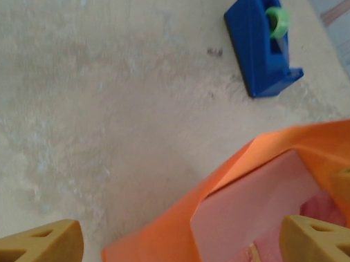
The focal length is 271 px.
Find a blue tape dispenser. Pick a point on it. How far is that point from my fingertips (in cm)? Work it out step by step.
Where the fingertips would meet: pixel (178, 228), depth ≈ 9.4 cm
Blue tape dispenser: pixel (262, 42), depth ≈ 38.4 cm
Forward = object depth - fingertip depth = 38.4 - 9.4 = 29.0 cm
Right of the fingertips ≈ 12.2 cm
Down from the fingertips ≈ -15.9 cm
Straight-line distance = sqrt(forward^2 + right^2 + down^2) = sqrt(29.0^2 + 12.2^2 + (-15.9)^2) = 35.3 cm
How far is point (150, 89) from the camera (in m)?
0.344
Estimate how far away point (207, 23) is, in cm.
42.3
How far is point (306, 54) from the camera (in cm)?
51.9
